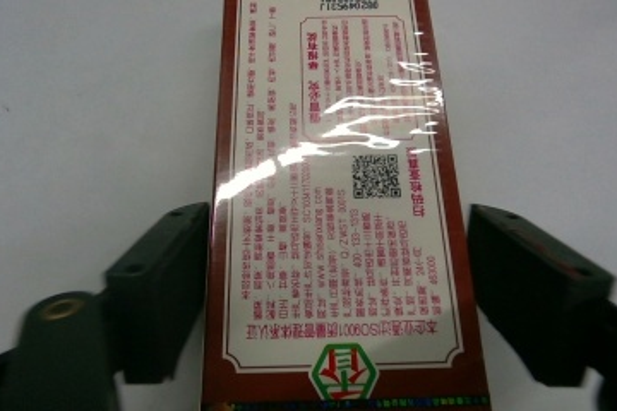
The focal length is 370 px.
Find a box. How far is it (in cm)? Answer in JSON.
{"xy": [338, 213], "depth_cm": 8.6}
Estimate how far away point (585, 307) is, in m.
0.060
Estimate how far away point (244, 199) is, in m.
0.088
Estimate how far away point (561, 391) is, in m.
0.085
